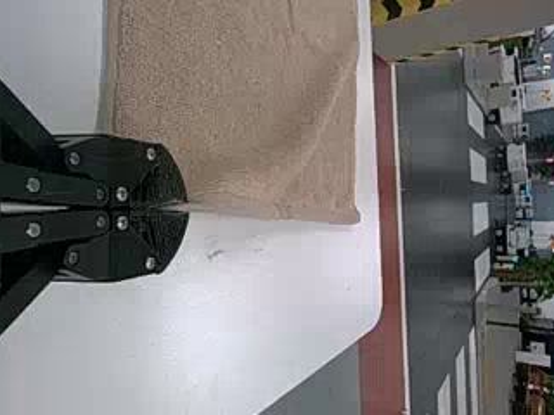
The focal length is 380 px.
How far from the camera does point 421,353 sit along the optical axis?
3.429 m

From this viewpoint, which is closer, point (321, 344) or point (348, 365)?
point (321, 344)

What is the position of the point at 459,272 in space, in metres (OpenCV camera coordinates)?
(2.528, 0.901, 4.965)

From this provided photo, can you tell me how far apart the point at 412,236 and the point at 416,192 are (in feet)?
1.406

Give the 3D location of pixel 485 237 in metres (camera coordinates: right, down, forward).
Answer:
(4.172, 0.609, 7.118)

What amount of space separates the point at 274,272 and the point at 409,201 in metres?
3.223

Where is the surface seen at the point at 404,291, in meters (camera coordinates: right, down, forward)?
(1.091, 0.719, 3.121)

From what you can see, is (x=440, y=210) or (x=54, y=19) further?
(x=440, y=210)

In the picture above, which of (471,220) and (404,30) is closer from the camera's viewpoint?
(404,30)

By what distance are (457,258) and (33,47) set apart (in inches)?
214.74

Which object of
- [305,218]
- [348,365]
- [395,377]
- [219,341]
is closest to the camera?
[219,341]

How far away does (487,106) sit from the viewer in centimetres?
746.5

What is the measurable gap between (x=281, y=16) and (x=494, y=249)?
9214mm

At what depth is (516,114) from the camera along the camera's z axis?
25.801 ft

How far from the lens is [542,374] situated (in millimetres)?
10304

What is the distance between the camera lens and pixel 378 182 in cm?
273.7

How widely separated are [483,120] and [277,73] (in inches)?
337.16

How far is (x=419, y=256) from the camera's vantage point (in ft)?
11.578

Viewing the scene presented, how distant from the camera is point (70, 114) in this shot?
0.227 m

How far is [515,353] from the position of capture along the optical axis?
10.091 metres

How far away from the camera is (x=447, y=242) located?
4476 millimetres

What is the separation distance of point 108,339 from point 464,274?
230.50 inches

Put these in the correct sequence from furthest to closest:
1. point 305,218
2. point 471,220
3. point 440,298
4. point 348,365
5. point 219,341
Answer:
point 471,220
point 440,298
point 348,365
point 305,218
point 219,341
